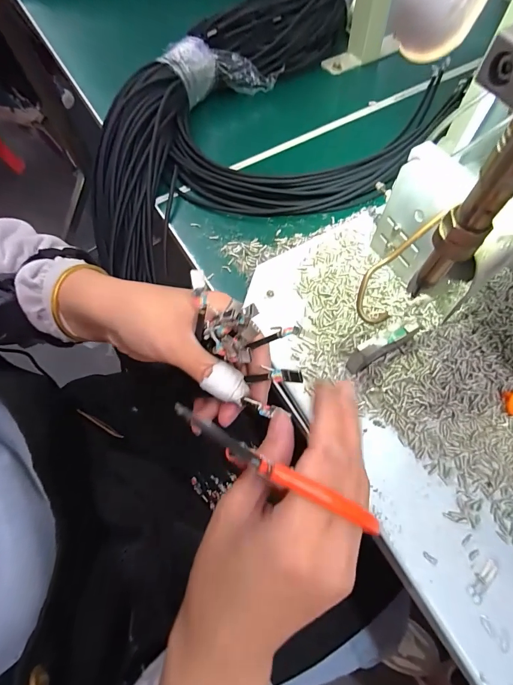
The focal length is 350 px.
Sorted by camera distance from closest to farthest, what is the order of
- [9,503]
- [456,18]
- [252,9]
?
[456,18] → [9,503] → [252,9]

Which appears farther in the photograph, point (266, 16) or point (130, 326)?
point (266, 16)

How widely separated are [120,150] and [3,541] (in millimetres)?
318

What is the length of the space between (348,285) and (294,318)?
5.6 cm

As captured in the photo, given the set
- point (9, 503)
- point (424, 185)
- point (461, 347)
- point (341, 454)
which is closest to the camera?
point (341, 454)

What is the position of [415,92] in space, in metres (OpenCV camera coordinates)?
(0.198, -0.308, 0.425)

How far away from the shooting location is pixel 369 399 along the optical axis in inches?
10.04

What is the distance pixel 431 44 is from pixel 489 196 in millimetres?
53

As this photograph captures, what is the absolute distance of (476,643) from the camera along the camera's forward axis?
19.5cm

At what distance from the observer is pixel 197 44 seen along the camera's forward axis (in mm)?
378

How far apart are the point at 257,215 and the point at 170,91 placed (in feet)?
0.50

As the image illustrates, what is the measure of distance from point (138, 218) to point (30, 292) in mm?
143

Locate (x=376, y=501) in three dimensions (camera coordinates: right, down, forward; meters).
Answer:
(0.082, 0.107, 0.228)

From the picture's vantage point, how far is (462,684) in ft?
2.12

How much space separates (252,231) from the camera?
1.114 ft

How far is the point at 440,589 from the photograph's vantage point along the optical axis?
0.678 feet

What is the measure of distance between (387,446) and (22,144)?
6.087 ft

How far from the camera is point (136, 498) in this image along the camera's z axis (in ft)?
1.05

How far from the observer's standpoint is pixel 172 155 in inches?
14.20

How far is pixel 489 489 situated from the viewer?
22.9 centimetres

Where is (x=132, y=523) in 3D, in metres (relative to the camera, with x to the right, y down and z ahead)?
(-0.104, 0.154, 0.302)

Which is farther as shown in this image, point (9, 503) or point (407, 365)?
point (407, 365)

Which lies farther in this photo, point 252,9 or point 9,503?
point 252,9
